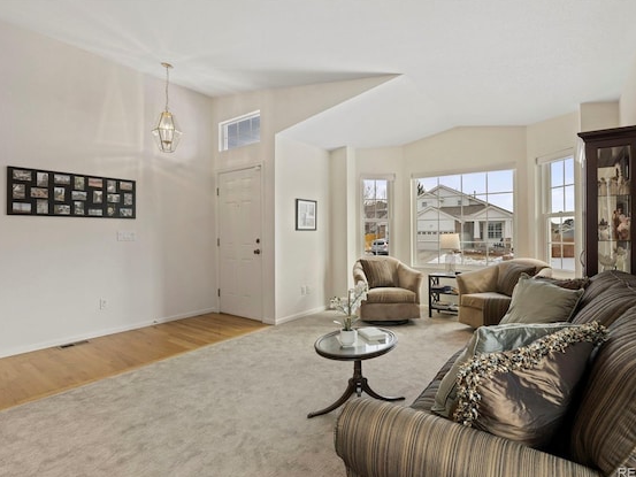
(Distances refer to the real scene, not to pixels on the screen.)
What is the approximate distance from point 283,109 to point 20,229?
3.18m

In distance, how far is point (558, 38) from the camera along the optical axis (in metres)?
2.75

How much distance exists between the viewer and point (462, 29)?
8.98ft

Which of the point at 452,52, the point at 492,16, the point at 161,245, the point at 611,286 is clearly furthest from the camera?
the point at 161,245

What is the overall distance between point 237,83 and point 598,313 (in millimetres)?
4442

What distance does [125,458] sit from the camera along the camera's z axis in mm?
1844

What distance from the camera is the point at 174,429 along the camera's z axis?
2100 millimetres

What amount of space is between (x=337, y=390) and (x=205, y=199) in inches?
142

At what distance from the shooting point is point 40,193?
3.67 metres

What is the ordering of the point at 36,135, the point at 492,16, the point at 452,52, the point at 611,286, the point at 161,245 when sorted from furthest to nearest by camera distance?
1. the point at 161,245
2. the point at 36,135
3. the point at 452,52
4. the point at 492,16
5. the point at 611,286

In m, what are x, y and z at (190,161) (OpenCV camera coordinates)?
(-1.84, -1.11, 4.98)

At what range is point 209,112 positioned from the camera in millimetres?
5217

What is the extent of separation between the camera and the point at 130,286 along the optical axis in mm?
4352

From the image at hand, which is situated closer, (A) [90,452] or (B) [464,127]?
(A) [90,452]

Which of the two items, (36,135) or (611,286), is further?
(36,135)

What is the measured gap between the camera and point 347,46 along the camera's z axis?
125 inches

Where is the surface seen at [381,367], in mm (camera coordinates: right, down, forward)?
(561, 1136, 3015)

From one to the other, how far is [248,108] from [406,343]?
3707 millimetres

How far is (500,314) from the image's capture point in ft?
12.0

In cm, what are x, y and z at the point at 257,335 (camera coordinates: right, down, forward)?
(-71, 113, 404)

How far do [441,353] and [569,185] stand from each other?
281 cm

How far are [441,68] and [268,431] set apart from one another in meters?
3.53

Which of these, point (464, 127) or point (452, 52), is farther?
point (464, 127)
